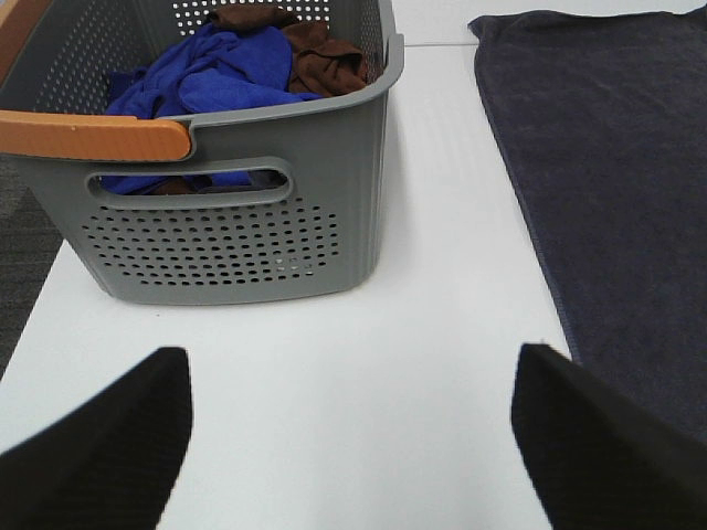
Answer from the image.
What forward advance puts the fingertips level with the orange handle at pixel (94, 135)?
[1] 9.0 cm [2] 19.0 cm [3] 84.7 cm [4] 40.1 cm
[2] 19.0 cm
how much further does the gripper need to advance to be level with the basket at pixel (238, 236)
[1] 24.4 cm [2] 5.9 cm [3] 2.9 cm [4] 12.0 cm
[1] 24.4 cm
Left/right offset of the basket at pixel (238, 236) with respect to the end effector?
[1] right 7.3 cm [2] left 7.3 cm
[2] left 7.3 cm
